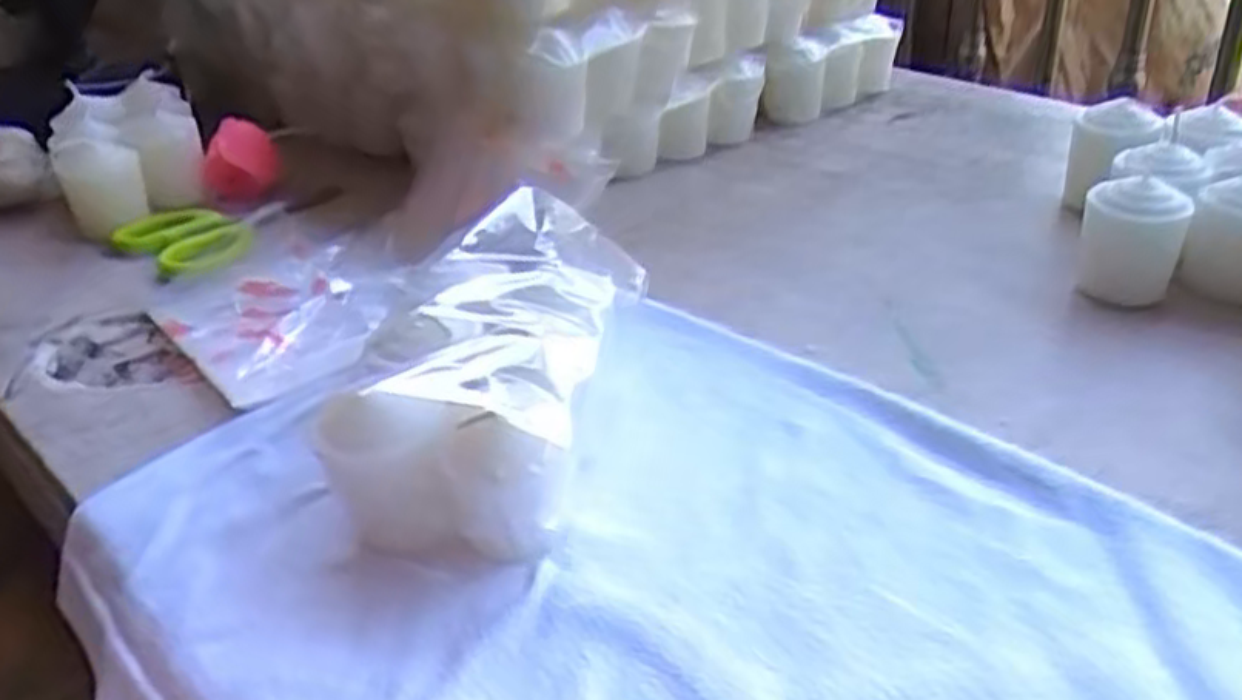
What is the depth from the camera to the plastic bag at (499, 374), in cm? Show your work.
Edge pixels: (536, 188), (405, 551)
Real size across the line of sight ≈ 12.6 cm
Size in pixels = √((536 - 405)² + (551 - 188)²) = 386 px
Focal length ≈ 1030 px
Distance from the camera = focal length · real size / size in pixels = 1030 · 12.6 / 386 = 33.6 cm
